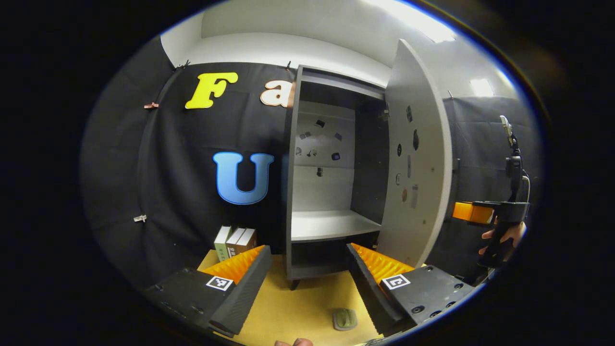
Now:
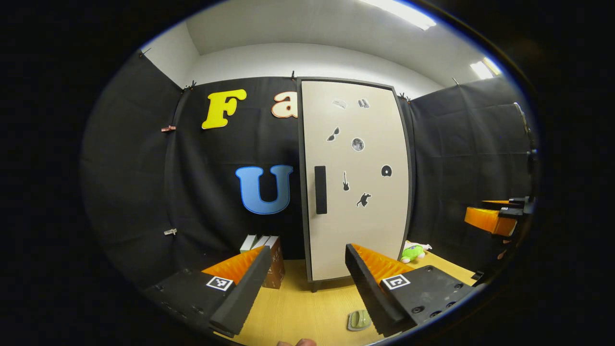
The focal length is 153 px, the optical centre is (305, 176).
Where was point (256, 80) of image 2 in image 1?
[251, 65]
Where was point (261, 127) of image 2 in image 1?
[247, 112]
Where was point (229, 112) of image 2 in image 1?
[217, 94]
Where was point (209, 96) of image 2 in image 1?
[200, 76]
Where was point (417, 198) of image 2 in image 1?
hidden
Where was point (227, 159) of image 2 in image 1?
[206, 143]
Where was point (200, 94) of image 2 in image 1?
[191, 74]
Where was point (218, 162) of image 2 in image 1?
[196, 145]
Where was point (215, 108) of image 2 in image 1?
[203, 89]
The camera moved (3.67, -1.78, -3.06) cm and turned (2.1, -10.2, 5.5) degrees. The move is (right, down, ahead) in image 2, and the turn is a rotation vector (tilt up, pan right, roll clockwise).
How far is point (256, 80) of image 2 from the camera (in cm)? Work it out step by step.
Same point in image 1: (251, 65)
Lens distortion: too large to triangulate
Depth by eye: about 85.0 cm
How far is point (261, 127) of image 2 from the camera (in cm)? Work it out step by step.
Same point in image 1: (247, 112)
Lens distortion: too large to triangulate
Depth by eye: about 85.7 cm
